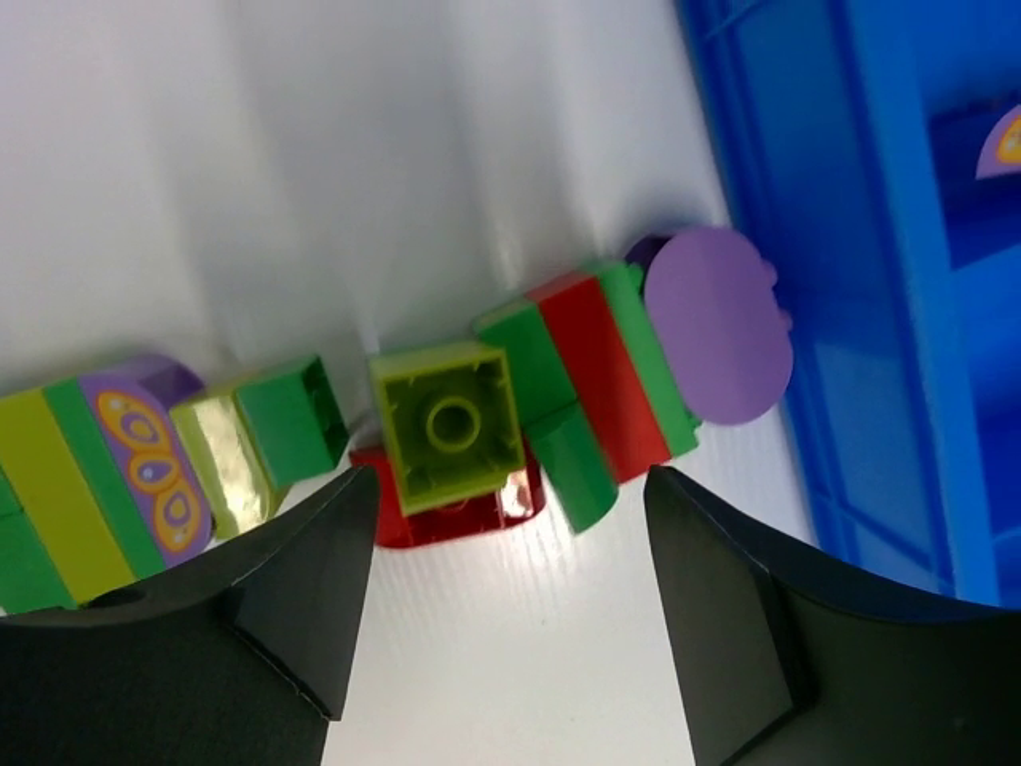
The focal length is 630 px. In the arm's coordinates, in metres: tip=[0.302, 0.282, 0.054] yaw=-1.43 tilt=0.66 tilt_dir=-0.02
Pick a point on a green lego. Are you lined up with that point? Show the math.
Green lego: pixel (444, 399)
Spot straight below the gripper: (501, 457)
Offset right in the image ≈ -0.015 m
Offset up in the image ≈ 0.016 m
Image right, in the arm's axes = (cos(yaw), sin(yaw)) = (cos(-1.43), sin(-1.43)) = (0.140, -0.990)
Image up, in the arm's axes = (-sin(yaw), cos(yaw)) = (0.990, 0.140)
Move = offset right · image right + offset up · image up = -0.015 · (0.140, -0.990) + 0.016 · (0.990, 0.140) = (0.014, 0.017) m
Goal = tip + move = (0.302, 0.282) + (0.014, 0.017) = (0.316, 0.299) m
Distance to move = √(0.014² + 0.017²) = 0.022 m
Lined up (within 0.02 m)? 0.022 ≥ 0.02, so no
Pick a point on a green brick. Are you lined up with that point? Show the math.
Green brick: pixel (512, 327)
Spot straight below the gripper: (501, 457)
Offset right in the image ≈ 0.006 m
Offset up in the image ≈ 0.033 m
Image right, in the arm's axes = (cos(yaw), sin(yaw)) = (cos(-1.43), sin(-1.43)) = (0.140, -0.990)
Image up, in the arm's axes = (-sin(yaw), cos(yaw)) = (0.990, 0.140)
Move = offset right · image right + offset up · image up = 0.006 · (0.140, -0.990) + 0.033 · (0.990, 0.140) = (0.034, -0.001) m
Goal = tip + move = (0.302, 0.282) + (0.034, -0.001) = (0.336, 0.281) m
Distance to move = √(0.034² + (-0.001)²) = 0.034 m
Lined up (within 0.02 m)? 0.034 ≥ 0.02, so no
